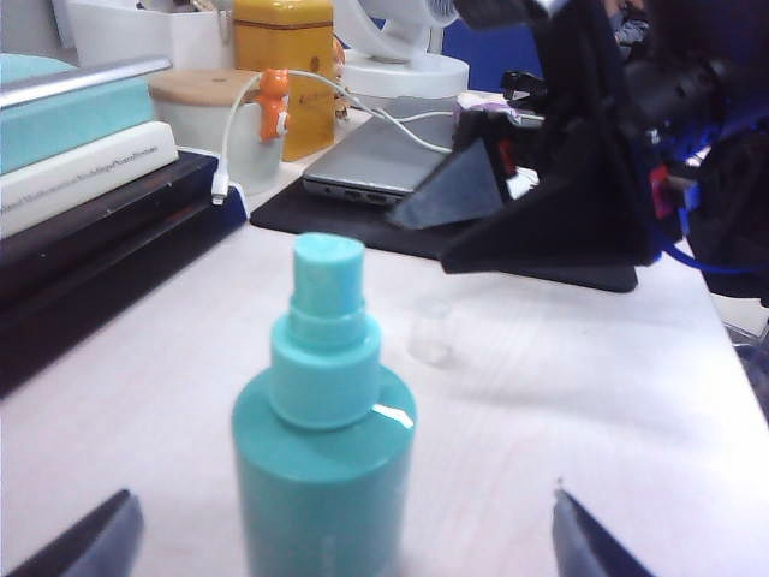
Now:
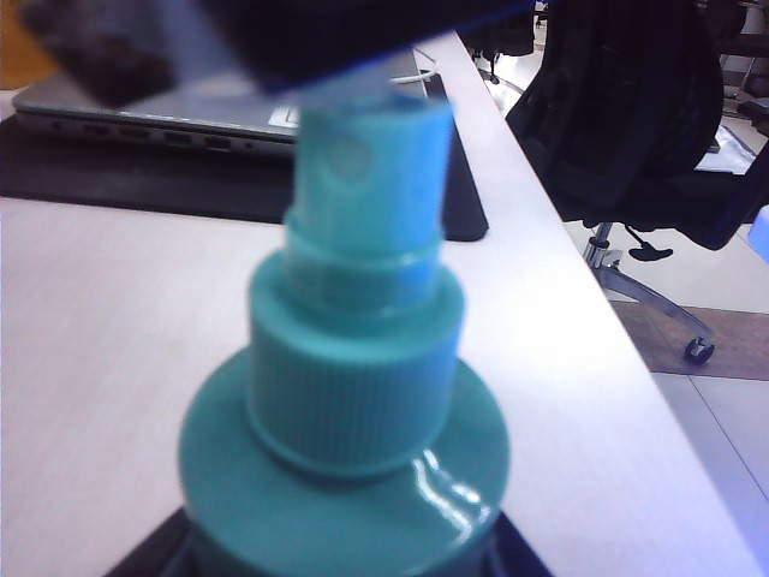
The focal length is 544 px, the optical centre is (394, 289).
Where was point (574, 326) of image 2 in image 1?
[701, 364]
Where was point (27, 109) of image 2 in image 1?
[310, 178]
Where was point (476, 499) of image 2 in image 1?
moved
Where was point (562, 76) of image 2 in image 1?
[743, 153]
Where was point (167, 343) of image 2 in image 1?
[402, 333]
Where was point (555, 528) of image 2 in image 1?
[659, 482]
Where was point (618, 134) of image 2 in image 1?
out of view
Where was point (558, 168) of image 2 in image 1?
[733, 244]
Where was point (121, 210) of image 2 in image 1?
[368, 249]
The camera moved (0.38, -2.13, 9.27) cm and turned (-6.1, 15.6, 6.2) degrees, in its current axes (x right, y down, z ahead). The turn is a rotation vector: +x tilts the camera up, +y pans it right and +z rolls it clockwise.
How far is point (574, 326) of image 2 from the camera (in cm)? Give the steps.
Same point in image 1: (701, 364)
Lens distortion: small
With the camera's turn undone = (701, 364) rotated by (6.1, -15.6, -6.2) degrees = (529, 278)
Shift in y = 278 - 326 = -48 px
Pixels from centre = 278 - 289 = -11 px
Depth = (focal length × move down - pixels from centre × move ahead) / shift = (544 × (-2.13) - (-11) × 9.27) / (-48) = (-1158.72 - (-101.97)) / (-48) = -1056.75 / (-48) = 22.0 cm
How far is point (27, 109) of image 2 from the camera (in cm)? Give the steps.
Same point in image 1: (310, 178)
Lens distortion: small
With the camera's turn undone = (310, 178) rotated by (6.1, -15.6, -6.2) degrees = (126, 123)
Shift in x = 126 - 27 = 99 px
Pixels from centre = 126 - 394 = -268 px
Depth = (focal length × move right - pixels from centre × move ahead) / shift = (544 × 0.38 - (-268) × 9.27) / 99 = (206.72 - (-2484.36)) / 99 = 2691.08 / 99 = 27.2 cm
